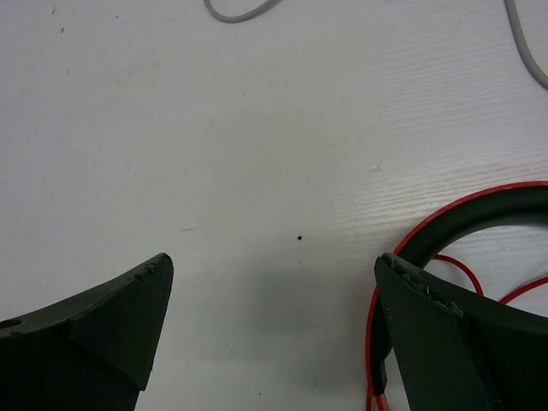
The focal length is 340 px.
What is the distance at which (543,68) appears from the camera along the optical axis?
7.55 inches

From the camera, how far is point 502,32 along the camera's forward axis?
20.0 centimetres

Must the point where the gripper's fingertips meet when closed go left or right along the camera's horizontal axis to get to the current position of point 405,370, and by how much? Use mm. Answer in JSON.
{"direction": "right", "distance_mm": 48}

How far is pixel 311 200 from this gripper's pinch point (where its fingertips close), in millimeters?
96

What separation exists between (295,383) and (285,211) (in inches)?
4.73

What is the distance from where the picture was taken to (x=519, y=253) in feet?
0.615

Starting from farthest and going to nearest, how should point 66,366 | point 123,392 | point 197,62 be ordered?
1. point 197,62
2. point 123,392
3. point 66,366

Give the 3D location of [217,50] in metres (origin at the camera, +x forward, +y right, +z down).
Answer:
(0.270, -0.045, -0.130)

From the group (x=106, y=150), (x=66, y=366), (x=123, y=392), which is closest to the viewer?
(x=66, y=366)

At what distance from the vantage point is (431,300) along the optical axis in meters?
0.095

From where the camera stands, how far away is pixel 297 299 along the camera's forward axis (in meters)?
0.234

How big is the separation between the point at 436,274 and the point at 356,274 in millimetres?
48

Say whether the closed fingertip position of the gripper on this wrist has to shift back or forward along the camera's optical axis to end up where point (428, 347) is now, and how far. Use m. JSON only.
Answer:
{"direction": "back", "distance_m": 0.051}

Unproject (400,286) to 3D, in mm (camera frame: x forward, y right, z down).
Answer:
(119, 45, 27)

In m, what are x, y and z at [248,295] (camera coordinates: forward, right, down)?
(0.247, -0.018, 0.062)

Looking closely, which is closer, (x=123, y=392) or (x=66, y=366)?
(x=66, y=366)

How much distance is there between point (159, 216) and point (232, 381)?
142 mm

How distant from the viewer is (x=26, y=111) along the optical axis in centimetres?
34.8

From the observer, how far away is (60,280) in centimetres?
31.3

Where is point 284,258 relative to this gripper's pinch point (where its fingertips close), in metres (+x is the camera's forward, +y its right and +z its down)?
(0.090, 0.010, 0.010)

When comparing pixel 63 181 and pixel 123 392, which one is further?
pixel 63 181

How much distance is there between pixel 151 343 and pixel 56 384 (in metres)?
0.053

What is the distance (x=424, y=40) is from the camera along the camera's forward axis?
0.216 m

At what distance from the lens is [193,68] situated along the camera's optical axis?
0.910 feet

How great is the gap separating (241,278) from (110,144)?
17.7 cm

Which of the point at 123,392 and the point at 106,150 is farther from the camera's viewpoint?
the point at 106,150

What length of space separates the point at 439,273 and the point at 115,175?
0.271 m
